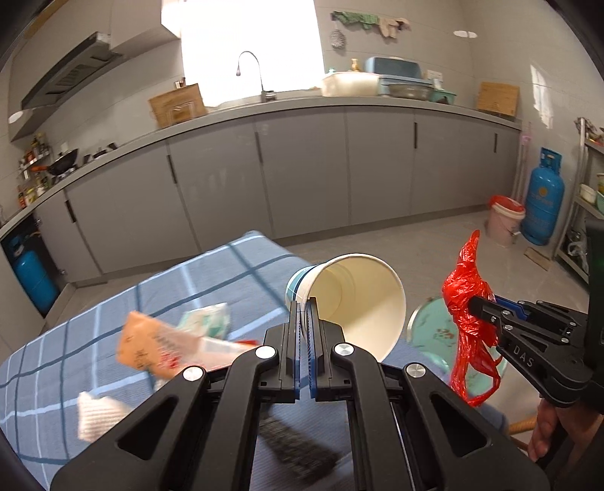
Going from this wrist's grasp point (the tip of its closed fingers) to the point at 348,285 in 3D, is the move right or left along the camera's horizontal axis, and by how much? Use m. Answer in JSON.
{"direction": "right", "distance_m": 0.036}

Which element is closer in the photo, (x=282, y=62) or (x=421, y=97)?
(x=421, y=97)

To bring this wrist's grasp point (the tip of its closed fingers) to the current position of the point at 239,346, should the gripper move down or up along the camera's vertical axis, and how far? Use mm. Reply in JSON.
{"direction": "down", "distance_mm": 65}

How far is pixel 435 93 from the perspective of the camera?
42.40 inches

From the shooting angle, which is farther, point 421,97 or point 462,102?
point 462,102

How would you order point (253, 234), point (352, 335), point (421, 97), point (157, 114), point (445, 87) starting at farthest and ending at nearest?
point (445, 87) → point (157, 114) → point (421, 97) → point (253, 234) → point (352, 335)

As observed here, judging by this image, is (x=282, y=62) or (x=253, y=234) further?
(x=282, y=62)

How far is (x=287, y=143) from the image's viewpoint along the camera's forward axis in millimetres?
1001

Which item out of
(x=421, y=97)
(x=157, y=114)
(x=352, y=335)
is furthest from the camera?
(x=157, y=114)

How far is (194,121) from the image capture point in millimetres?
858

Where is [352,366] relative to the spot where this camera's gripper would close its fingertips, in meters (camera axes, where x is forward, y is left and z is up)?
(-0.061, -0.018, -0.005)

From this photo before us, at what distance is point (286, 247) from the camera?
4.273 ft

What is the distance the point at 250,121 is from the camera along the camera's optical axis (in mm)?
914

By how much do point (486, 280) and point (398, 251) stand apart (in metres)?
0.522

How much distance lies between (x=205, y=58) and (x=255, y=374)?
176.3 centimetres

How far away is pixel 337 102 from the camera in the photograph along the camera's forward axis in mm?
914

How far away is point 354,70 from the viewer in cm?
112.7

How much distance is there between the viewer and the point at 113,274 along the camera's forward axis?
1.199 m

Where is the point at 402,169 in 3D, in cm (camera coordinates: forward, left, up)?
(115.2, -57.2, 43.5)

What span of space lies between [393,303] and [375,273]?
2.4cm

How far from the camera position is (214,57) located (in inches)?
42.87

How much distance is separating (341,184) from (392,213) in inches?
15.34

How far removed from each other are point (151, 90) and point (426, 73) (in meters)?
2.112

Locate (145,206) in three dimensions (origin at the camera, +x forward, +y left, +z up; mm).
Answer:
(1022, 811, 219)

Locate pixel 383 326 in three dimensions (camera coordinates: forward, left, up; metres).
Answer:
(0.145, -0.057, -0.054)

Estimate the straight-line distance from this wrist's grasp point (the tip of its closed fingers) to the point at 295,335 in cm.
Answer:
3.9

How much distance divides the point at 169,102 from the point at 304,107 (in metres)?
0.912
